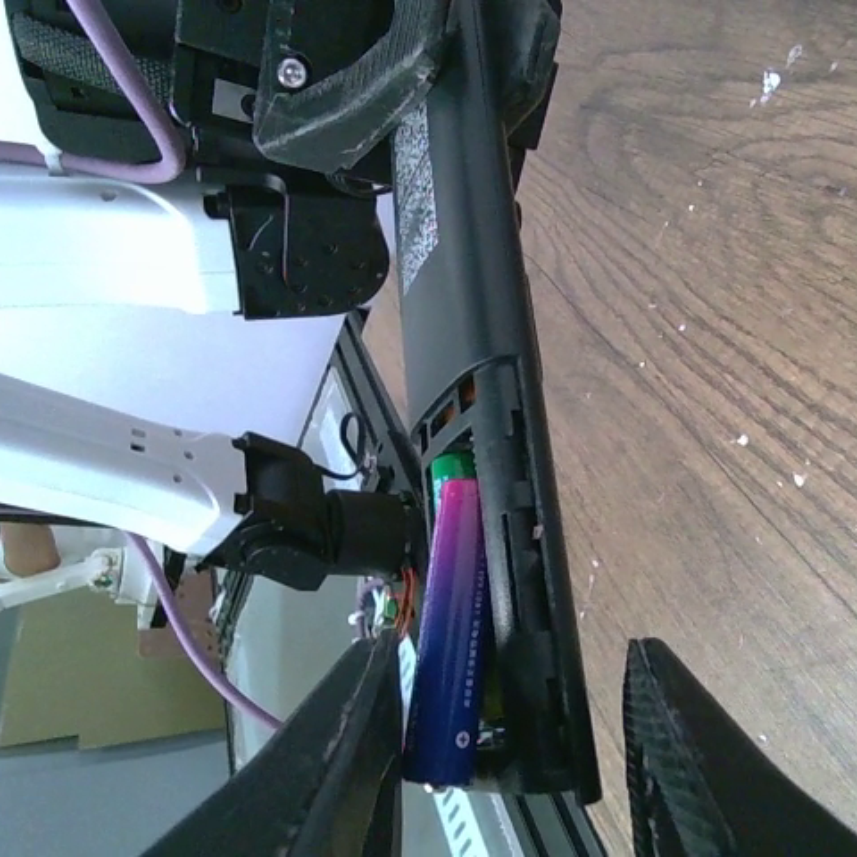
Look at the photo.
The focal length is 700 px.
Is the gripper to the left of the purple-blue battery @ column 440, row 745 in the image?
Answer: No
